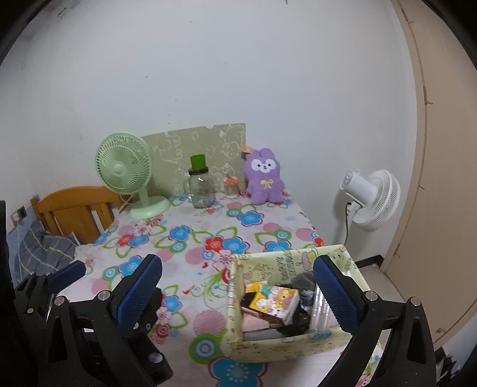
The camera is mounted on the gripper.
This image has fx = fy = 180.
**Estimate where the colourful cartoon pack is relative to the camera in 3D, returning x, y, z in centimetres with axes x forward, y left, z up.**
22.2, -5.1, -13.2

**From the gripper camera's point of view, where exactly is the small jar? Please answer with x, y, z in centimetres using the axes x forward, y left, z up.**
69.1, 2.1, 6.6

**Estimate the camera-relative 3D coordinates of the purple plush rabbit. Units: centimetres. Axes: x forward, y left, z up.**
63.9, -9.6, 8.8

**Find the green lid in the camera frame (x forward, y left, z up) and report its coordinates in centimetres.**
60.1, 13.0, 14.1

